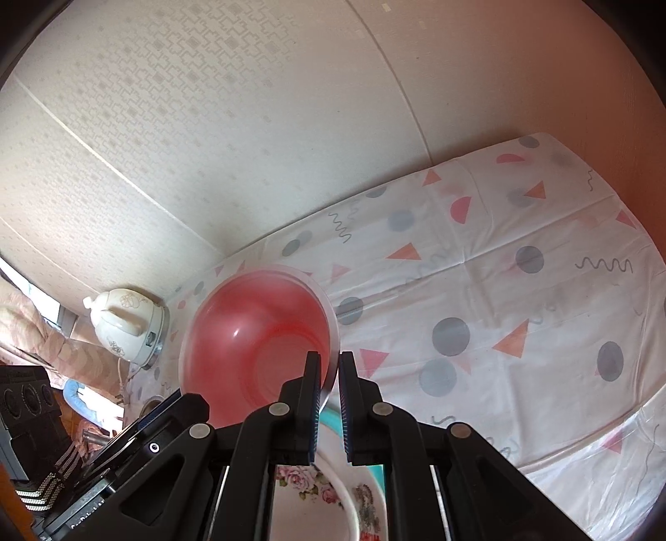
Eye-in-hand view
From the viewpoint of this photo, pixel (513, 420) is 13 cm away.
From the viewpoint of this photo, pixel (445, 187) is 26 cm away.
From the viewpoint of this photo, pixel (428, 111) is 26 cm away.
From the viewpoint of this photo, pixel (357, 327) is 24 cm away.
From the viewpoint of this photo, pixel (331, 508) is 15 cm away.
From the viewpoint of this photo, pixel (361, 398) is 9 cm away.
